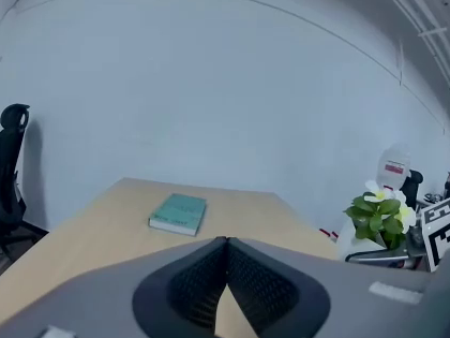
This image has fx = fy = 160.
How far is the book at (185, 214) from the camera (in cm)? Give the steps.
Real size ≈ 17.3 cm
Edges: (156, 209), (203, 218)
Apparent size = √((203 − 156)² + (218 − 209)²) = 48 px
Distance from the camera = focal length × real size ÷ apparent size = 160 × 17.3 ÷ 48 = 57.7 cm
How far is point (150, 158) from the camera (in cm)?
93.9
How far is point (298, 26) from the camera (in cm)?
90.6
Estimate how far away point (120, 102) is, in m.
0.852
